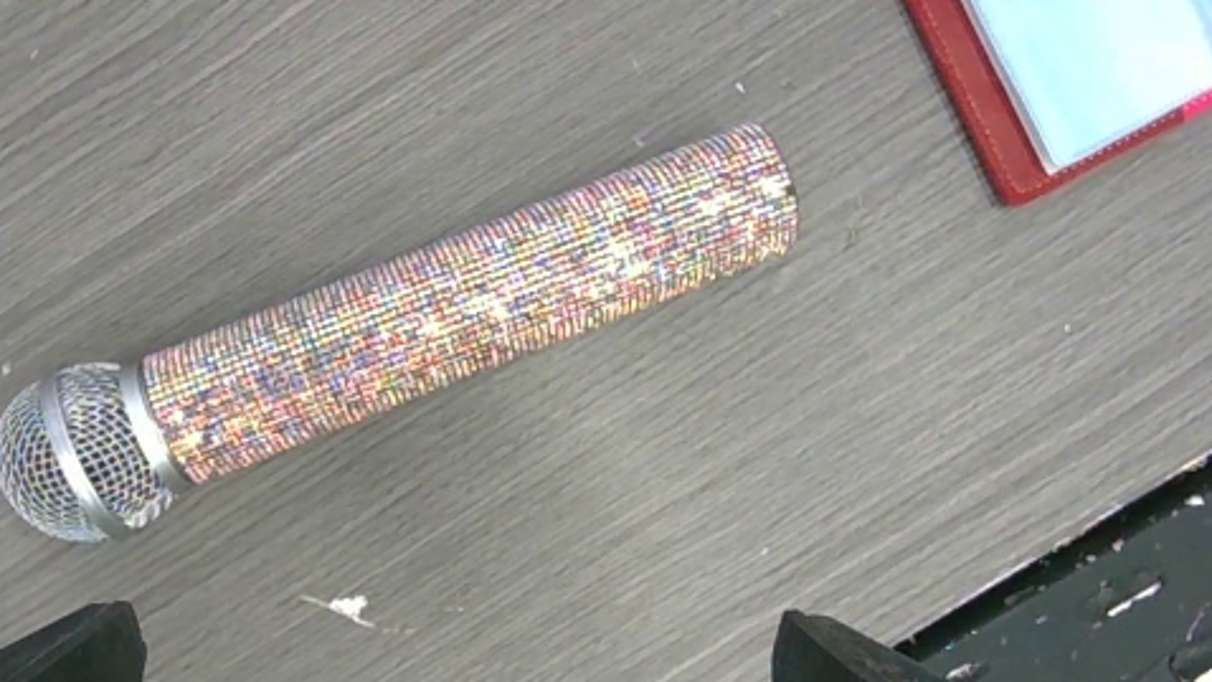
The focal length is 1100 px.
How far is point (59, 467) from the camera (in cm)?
28.5
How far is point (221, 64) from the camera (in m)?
0.328
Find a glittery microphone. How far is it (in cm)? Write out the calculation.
Pixel: (120, 434)
Endpoints: (0, 484), (795, 200)
Span in pixels = sqrt((795 - 0)^2 + (484 - 200)^2) = 844 px
Real span: about 22.7 cm
Distance = focal length * real span / span in pixels = 1100 * 22.7 / 844 = 29.6 cm
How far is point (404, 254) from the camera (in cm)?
30.5
